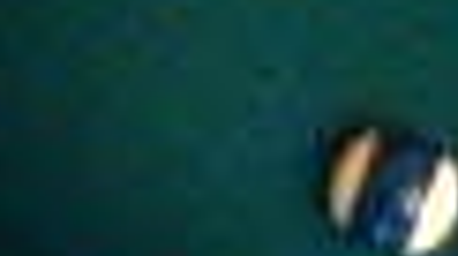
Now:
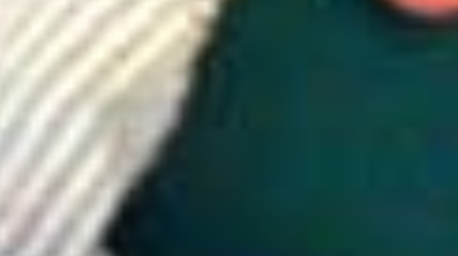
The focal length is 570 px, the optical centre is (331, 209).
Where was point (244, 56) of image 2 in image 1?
out of view
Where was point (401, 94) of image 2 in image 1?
out of view
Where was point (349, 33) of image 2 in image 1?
out of view
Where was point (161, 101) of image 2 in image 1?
out of view
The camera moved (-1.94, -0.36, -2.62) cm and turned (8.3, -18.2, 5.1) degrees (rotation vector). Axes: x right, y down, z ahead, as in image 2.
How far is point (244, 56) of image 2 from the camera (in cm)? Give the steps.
Match in image 1: out of view, so can't triangulate
Depth by eye ≈ 23.9 cm
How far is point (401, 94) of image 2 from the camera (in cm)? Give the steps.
Match in image 1: out of view, so can't triangulate
Depth by eye ≈ 25.4 cm
